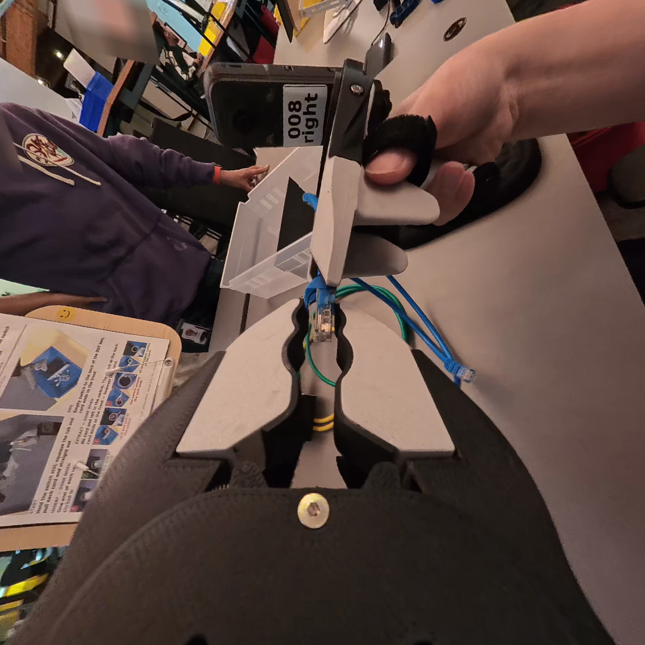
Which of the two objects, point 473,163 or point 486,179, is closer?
point 473,163

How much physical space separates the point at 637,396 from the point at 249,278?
472 millimetres

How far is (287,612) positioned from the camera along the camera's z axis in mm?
39

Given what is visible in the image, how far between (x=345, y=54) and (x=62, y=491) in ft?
3.734

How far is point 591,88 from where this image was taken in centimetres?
15.9

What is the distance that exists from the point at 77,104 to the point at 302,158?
2.283 meters

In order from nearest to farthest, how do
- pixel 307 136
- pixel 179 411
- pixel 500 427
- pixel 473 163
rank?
pixel 179 411 → pixel 473 163 → pixel 307 136 → pixel 500 427

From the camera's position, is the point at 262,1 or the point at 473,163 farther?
the point at 262,1

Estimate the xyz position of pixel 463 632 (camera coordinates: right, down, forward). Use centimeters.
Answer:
(2.0, 4.3, 3.7)

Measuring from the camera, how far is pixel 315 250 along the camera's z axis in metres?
0.123

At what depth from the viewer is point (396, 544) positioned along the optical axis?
4.6cm

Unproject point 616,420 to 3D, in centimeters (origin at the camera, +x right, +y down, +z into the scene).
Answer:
(20.7, 6.9, 19.1)

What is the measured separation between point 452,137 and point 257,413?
0.180m

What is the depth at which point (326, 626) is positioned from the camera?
1.50 inches

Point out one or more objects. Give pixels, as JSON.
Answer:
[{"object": "clear bin", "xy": [265, 251]}, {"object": "green cord", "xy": [391, 296]}]

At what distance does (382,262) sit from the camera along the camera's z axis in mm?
166

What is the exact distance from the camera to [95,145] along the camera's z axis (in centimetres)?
69.4

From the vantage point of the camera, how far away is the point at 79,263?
674 millimetres
